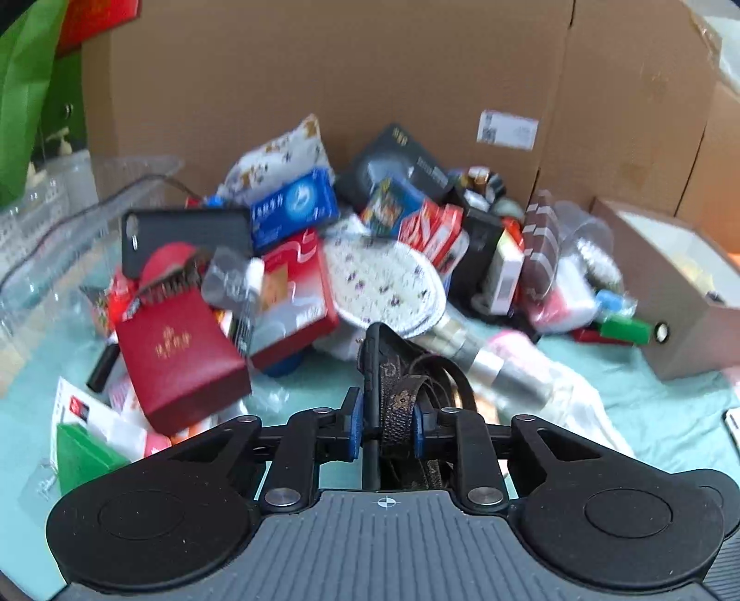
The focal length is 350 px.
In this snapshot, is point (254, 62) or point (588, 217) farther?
point (588, 217)

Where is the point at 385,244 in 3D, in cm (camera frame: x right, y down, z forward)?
(0.2, -6.3, 30.4)

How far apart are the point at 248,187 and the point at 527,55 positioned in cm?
38.1

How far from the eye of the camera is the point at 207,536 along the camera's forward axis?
0.150 ft

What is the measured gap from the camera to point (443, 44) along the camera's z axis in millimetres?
309

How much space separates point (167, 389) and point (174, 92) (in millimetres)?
396

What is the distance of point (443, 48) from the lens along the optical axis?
0.31m

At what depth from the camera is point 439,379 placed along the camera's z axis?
0.520ft

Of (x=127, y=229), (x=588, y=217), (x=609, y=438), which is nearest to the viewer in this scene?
(x=609, y=438)

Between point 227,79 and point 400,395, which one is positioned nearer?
point 400,395

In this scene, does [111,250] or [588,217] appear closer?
[111,250]

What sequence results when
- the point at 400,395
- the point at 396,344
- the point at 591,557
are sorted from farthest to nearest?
the point at 396,344, the point at 400,395, the point at 591,557

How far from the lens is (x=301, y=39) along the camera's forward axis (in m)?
0.30

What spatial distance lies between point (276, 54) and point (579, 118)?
0.41 metres

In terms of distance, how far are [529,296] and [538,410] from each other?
5.81 inches

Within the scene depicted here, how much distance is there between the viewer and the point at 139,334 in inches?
7.12

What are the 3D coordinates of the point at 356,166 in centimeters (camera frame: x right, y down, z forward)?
(-2.8, -15.6, 33.9)

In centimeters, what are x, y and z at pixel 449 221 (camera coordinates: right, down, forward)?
(5.5, -7.7, 27.6)

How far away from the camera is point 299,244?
32.9 centimetres

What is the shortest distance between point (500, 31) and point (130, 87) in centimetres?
48.9

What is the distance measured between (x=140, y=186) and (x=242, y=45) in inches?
8.12

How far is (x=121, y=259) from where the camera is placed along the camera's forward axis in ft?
0.91

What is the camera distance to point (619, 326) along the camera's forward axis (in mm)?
322
